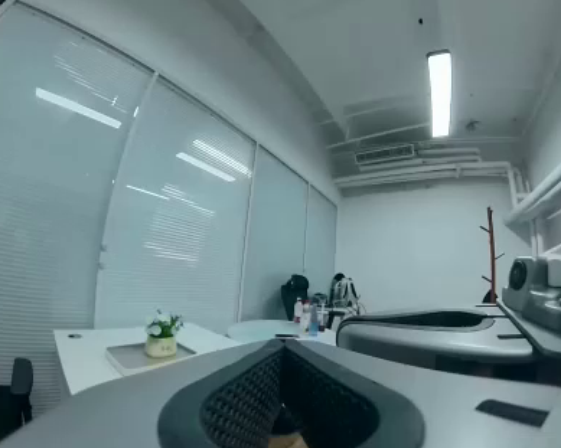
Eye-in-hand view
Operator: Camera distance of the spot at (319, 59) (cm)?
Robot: 211 cm
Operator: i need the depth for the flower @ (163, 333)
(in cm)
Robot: 73 cm
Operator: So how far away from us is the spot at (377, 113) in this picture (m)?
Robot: 2.81 m
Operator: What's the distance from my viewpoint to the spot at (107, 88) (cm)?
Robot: 98 cm
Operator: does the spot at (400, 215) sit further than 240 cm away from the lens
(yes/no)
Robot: yes
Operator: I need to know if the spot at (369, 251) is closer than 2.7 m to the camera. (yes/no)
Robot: no
